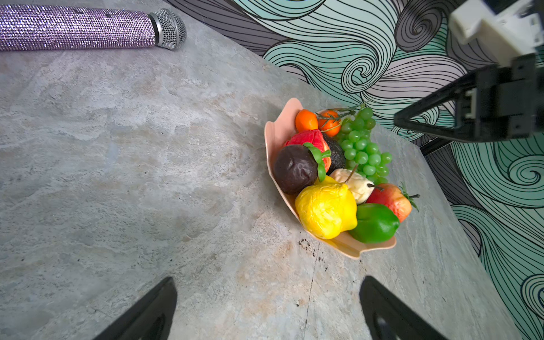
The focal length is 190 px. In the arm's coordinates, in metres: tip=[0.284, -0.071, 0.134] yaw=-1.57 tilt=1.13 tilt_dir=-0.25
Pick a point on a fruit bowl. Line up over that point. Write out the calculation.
Fruit bowl: pixel (280, 130)
Going straight down, the gripper lands at: (204, 300)
Error right in the image: about 0.069 m
Error up in the image: about 0.212 m
Image right, in the arm's axes = (cos(yaw), sin(yaw)) = (cos(-1.57), sin(-1.57)) = (0.001, -1.000)
Image up, in the arm's axes = (-sin(yaw), cos(yaw)) = (1.000, 0.001)
Move = error right * image right + error up * image up = 0.069 * (0.001, -1.000) + 0.212 * (1.000, 0.001) = (0.212, -0.069) m
Target = tip + move = (0.284, -0.071) + (0.212, -0.069) = (0.496, -0.140) m
Length of the move = sqrt(0.212^2 + (-0.069)^2) = 0.223 m
Lined up to begin with (within 0.02 m)? 0.223 >= 0.02, so no
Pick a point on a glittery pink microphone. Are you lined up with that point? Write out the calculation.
Glittery pink microphone: pixel (57, 30)
Going straight down, the gripper lands at: (204, 300)
Error right in the image: about -0.213 m
Error up in the image: about 0.236 m
Image right, in the arm's axes = (cos(yaw), sin(yaw)) = (cos(-1.57), sin(-1.57)) = (0.001, -1.000)
Image up, in the arm's axes = (-sin(yaw), cos(yaw)) = (1.000, 0.001)
Move = error right * image right + error up * image up = -0.213 * (0.001, -1.000) + 0.236 * (1.000, 0.001) = (0.236, 0.213) m
Target = tip + move = (0.284, -0.071) + (0.236, 0.213) = (0.520, 0.142) m
Length of the move = sqrt(0.236^2 + 0.213^2) = 0.318 m
Lined up (within 0.02 m)? 0.318 >= 0.02, so no
